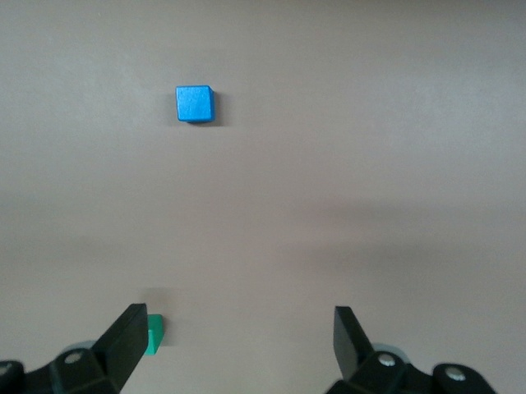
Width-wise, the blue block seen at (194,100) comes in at 5.4 cm.
